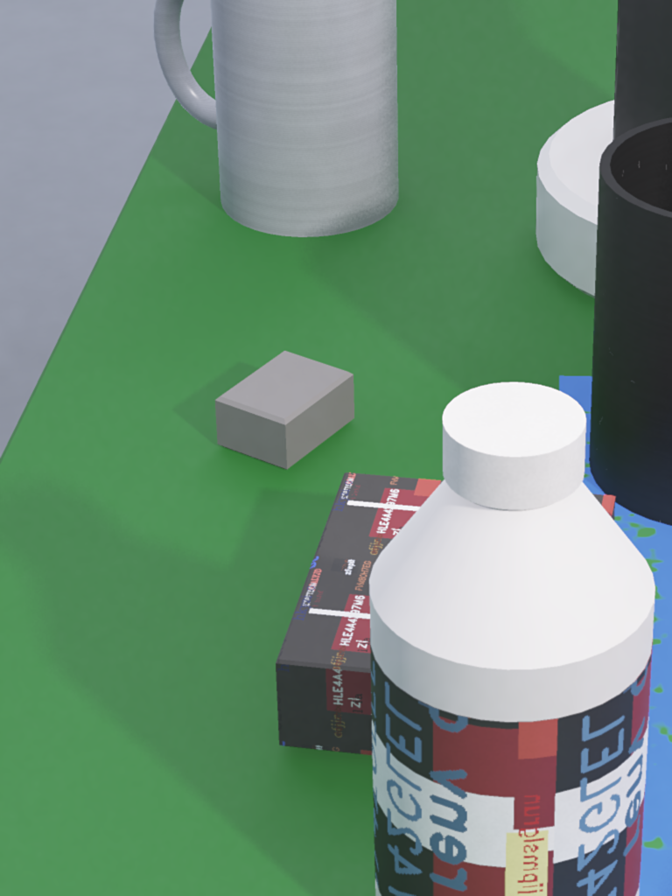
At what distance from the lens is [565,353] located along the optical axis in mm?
836

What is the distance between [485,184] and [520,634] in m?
0.439

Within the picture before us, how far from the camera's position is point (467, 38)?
106.3 centimetres

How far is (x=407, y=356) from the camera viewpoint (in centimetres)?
83.7

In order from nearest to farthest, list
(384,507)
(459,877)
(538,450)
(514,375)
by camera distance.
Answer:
(538,450) → (459,877) → (384,507) → (514,375)

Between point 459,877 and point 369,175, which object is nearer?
point 459,877

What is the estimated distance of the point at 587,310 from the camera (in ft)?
2.826

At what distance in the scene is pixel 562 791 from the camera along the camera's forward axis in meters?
0.548

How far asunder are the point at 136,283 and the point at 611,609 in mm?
383

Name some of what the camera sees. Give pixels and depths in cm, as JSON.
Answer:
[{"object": "block", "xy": [284, 409], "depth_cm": 77.5}]

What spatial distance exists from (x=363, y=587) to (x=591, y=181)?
24.4 cm

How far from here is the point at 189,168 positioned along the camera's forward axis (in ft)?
3.158

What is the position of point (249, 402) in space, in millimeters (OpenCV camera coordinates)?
(-26, -14, 779)

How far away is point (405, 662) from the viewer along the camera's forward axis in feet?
1.776

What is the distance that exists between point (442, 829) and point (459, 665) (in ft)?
0.152

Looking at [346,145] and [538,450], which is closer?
[538,450]

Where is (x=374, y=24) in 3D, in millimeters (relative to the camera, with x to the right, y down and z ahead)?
(14, -147, 881)

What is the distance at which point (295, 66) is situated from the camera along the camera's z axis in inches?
34.54
